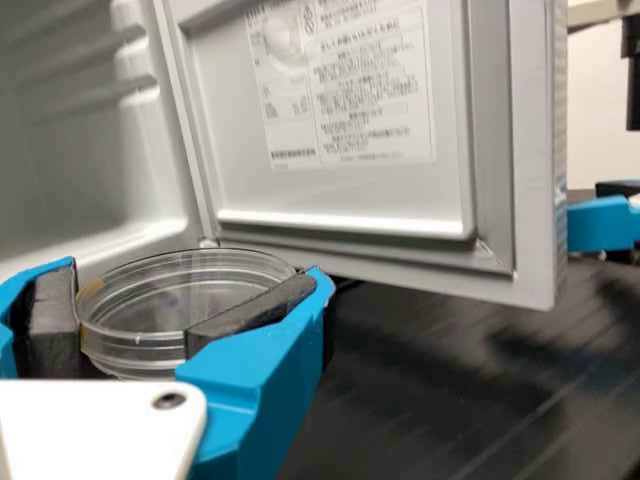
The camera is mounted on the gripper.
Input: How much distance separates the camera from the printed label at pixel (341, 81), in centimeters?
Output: Roughly 29.3 cm from the viewpoint.
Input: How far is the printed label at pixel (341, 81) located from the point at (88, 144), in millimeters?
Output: That's roughly 334 mm.
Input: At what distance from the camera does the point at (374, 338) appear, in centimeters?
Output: Around 31.7 cm.
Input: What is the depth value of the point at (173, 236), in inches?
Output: Maybe 17.2 in.
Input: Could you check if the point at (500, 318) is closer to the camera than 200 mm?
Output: nope
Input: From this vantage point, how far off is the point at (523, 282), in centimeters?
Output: The camera is 25.0 cm from the point at (523, 282).
